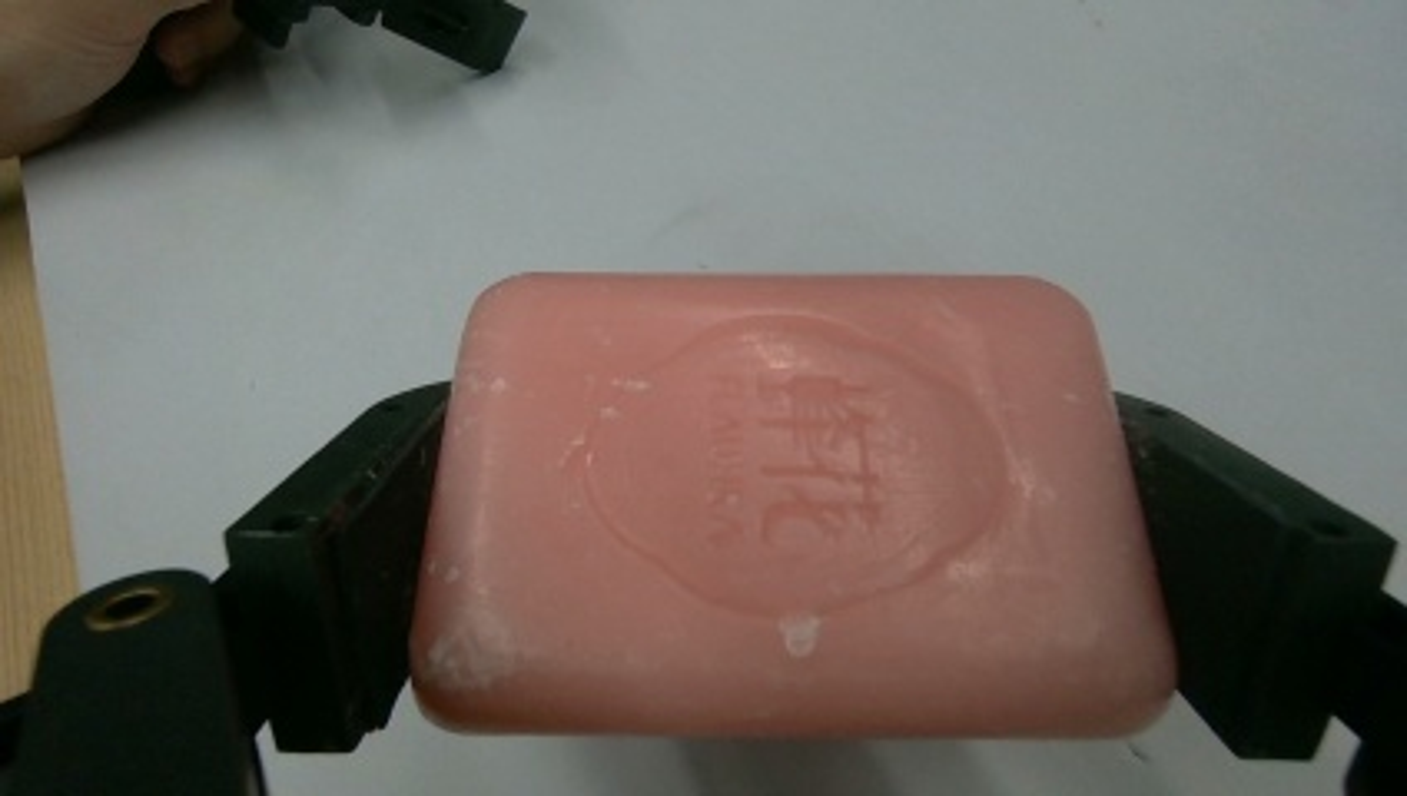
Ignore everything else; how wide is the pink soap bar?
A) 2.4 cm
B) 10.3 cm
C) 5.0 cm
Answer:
C)
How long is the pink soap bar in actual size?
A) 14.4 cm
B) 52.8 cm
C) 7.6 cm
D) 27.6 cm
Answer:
C)
